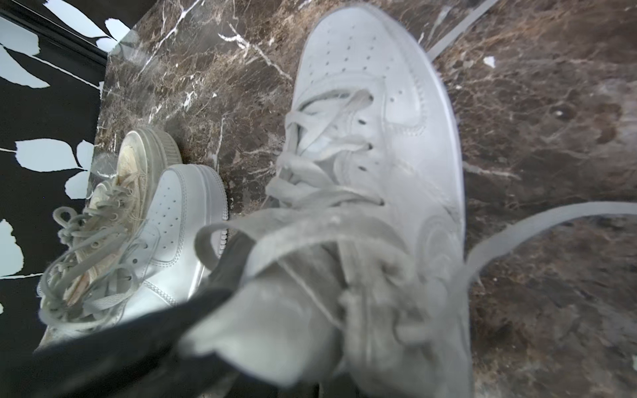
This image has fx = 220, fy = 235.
Could you work out how far sideways the hand must move to line up with the shoe located at (118, 205)?
=> Left by 23.3 cm.
Does the TCP fall short of the shoe located at (118, 205) after 20 cm along its heading?
=> No.
